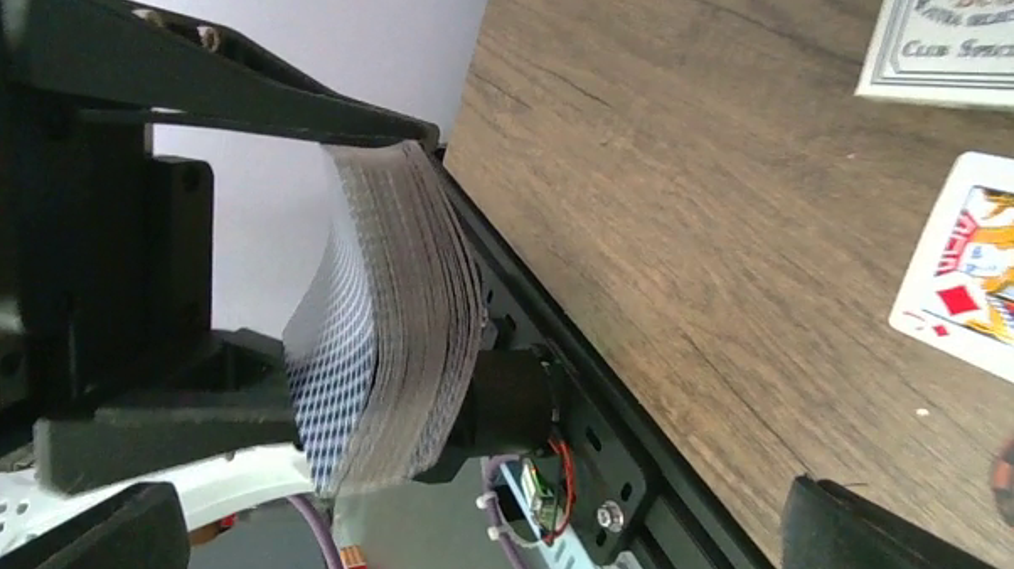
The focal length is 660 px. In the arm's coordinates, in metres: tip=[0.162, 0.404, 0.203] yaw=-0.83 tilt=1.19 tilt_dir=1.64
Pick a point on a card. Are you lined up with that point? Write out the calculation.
Card: at (955, 298)
Spot straight below the gripper: right of the image
Gap right in the image ≈ -0.028 m
Gap up in the image ≈ 0.050 m
Image right, in the arm's axes = (cos(yaw), sin(yaw)) = (cos(-0.83), sin(-0.83)) = (0.675, -0.738)
Image up, in the arm's axes = (-sin(yaw), cos(yaw)) = (0.738, 0.675)
Move = gap right × image right + gap up × image up = -0.028 × (0.675, -0.738) + 0.050 × (0.738, 0.675) = (0.018, 0.054) m
Target = tip + move = (0.162, 0.404) + (0.018, 0.054) = (0.180, 0.458) m
Distance to move = √(0.018² + 0.054²) = 0.057 m
Lined up (within 0.02 m)? 0.057 ≥ 0.02, so no
